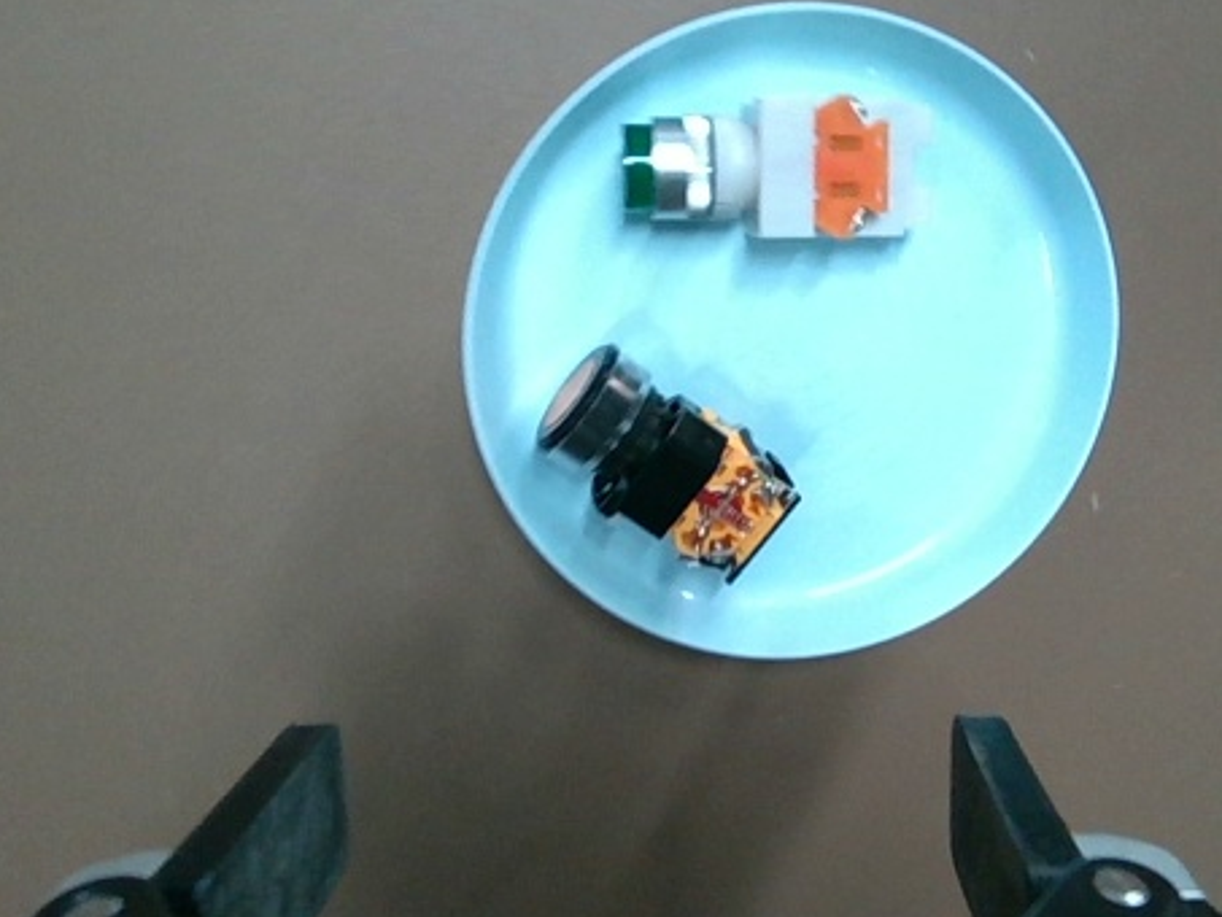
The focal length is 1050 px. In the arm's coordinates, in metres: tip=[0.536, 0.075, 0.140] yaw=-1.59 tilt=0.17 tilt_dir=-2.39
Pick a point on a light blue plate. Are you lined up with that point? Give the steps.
Light blue plate: at (921, 373)
Spot straight below the gripper: (626, 495)
Gap right in the image ≈ 0.090 m
Gap up in the image ≈ 0.022 m
Image right, in the arm's axes = (cos(yaw), sin(yaw)) = (cos(-1.59), sin(-1.59)) = (-0.019, -1.000)
Image up, in the arm's axes = (-sin(yaw), cos(yaw)) = (1.000, -0.019)
Move = gap right × image right + gap up × image up = 0.090 × (-0.019, -1.000) + 0.022 × (1.000, -0.019) = (0.020, -0.090) m
Goal = tip + move = (0.536, 0.075) + (0.020, -0.090) = (0.556, -0.015) m
Distance to move = √(0.020² + (-0.090)²) = 0.092 m
Lined up (within 0.02 m)? 0.092 ≥ 0.02, so no
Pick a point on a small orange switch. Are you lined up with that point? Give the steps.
Small orange switch: at (851, 144)
Spot straight below the gripper: (626, 495)
Gap right in the image ≈ 0.061 m
Gap up in the image ≈ 0.089 m
Image right, in the arm's axes = (cos(yaw), sin(yaw)) = (cos(-1.59), sin(-1.59)) = (-0.019, -1.000)
Image up, in the arm's axes = (-sin(yaw), cos(yaw)) = (1.000, -0.019)
Move = gap right × image right + gap up × image up = 0.061 × (-0.019, -1.000) + 0.089 × (1.000, -0.019) = (0.088, -0.063) m
Goal = tip + move = (0.536, 0.075) + (0.088, -0.063) = (0.624, 0.012) m
Distance to move = √(0.088² + (-0.063)²) = 0.108 m
Lined up (within 0.02 m)? 0.108 ≥ 0.02, so no
